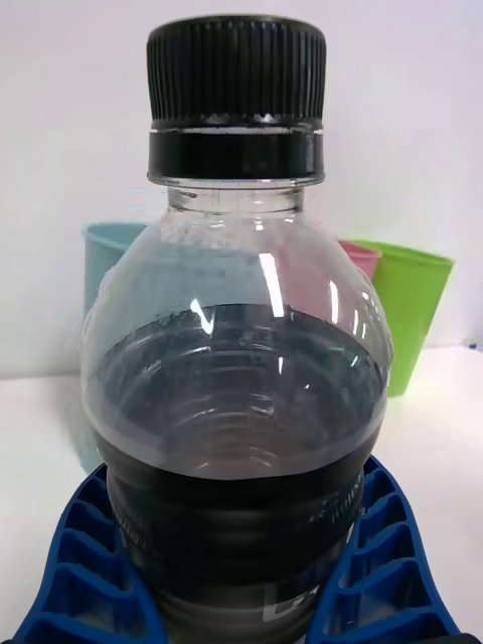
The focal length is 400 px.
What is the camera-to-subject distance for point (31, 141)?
1.369 ft

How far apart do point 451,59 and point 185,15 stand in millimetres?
450

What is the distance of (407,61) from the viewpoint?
593mm

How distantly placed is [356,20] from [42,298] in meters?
0.555

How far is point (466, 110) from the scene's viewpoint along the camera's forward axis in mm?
682

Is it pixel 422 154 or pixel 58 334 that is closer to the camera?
pixel 58 334

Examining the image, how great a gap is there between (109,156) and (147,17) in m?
0.149

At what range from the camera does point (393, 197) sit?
683 millimetres

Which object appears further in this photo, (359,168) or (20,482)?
(359,168)

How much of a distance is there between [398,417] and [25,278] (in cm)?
53.5

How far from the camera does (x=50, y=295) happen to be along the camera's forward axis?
0.486 meters

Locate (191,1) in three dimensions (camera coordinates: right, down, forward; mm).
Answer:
(-54, -358, 434)

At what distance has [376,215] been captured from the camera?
0.681 metres

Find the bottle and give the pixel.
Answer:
(236, 403)

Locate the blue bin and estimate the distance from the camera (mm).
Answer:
(107, 252), 285 mm

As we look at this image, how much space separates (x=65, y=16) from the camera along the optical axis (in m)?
0.390

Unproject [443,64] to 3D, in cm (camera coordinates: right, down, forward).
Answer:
(32.4, -41.3, 62.4)

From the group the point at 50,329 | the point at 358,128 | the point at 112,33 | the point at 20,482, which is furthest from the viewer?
the point at 358,128

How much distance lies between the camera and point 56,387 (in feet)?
1.632
